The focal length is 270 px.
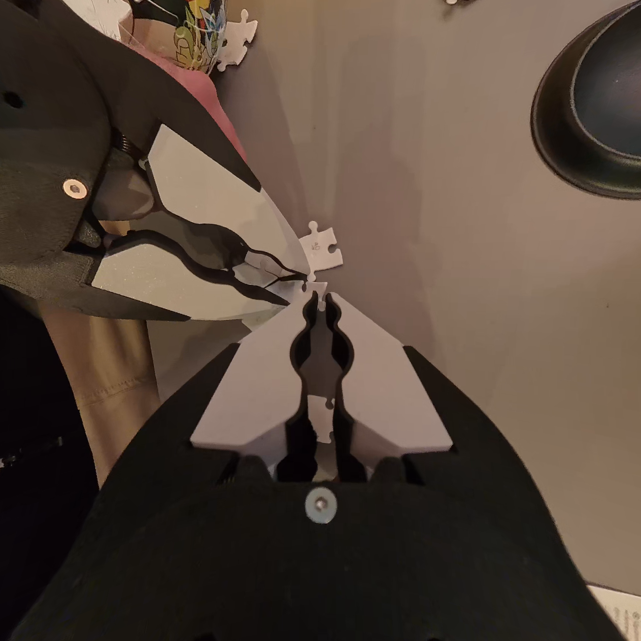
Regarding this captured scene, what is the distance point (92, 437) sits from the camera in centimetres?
22.3

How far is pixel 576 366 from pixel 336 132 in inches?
7.20

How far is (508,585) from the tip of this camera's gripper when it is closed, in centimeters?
12.8

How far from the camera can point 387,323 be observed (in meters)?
0.15

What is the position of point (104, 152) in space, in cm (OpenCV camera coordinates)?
(-7.1, -5.5, 8.8)

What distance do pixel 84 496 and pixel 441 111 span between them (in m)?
0.37

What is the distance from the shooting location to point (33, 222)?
0.09 m

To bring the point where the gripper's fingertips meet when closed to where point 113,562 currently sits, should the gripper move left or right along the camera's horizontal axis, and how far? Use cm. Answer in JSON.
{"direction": "left", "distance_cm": 3.3}

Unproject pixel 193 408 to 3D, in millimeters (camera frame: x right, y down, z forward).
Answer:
(-34, 23, 72)

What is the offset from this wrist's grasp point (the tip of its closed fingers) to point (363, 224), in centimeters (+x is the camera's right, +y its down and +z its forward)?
(2.5, -4.2, 0.9)

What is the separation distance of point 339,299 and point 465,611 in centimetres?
9.9

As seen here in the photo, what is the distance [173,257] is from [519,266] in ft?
0.54

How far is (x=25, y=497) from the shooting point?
183mm

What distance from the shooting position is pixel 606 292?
12.5 centimetres

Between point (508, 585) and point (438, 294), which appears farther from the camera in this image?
point (438, 294)

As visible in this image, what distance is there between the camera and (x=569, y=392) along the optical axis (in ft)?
0.42

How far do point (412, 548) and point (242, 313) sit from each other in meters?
0.12

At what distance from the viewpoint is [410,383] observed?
8.0 cm

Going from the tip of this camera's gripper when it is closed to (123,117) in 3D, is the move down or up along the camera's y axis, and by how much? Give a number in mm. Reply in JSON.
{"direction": "up", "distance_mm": 52}

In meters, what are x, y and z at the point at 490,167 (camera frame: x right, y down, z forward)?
(0.089, -0.080, 0.141)

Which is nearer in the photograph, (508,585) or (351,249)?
(508,585)

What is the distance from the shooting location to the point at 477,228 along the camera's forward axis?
0.467 ft

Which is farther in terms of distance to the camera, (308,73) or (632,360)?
(308,73)

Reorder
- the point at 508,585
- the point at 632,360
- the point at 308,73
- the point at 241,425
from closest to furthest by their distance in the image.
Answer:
the point at 508,585
the point at 241,425
the point at 632,360
the point at 308,73

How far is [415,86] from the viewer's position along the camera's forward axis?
15.4 cm

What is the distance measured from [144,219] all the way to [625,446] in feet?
1.07

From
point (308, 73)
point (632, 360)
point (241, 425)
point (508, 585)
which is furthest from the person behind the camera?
point (308, 73)
